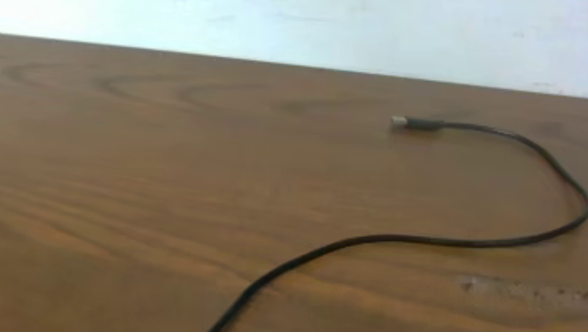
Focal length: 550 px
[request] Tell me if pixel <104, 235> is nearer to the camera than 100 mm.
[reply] No
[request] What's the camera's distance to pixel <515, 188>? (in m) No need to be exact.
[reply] 0.43 m
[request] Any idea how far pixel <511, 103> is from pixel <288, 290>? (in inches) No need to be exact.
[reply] 13 in
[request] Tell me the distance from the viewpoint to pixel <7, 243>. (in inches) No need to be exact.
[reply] 13 in
